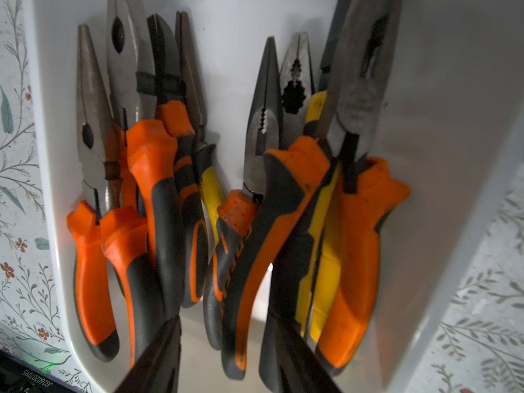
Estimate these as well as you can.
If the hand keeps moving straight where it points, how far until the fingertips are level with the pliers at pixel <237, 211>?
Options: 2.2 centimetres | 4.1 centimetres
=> 4.1 centimetres
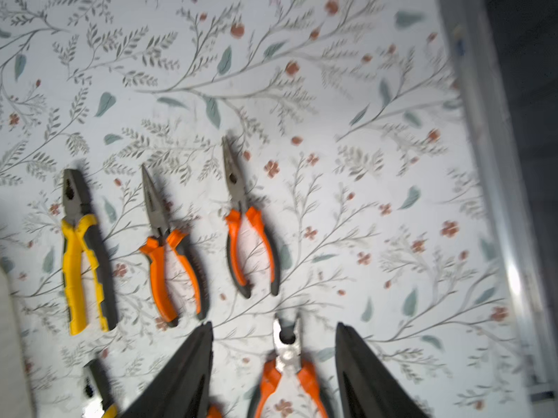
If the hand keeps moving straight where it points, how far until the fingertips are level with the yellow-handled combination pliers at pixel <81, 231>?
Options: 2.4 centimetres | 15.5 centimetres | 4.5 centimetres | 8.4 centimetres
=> 15.5 centimetres
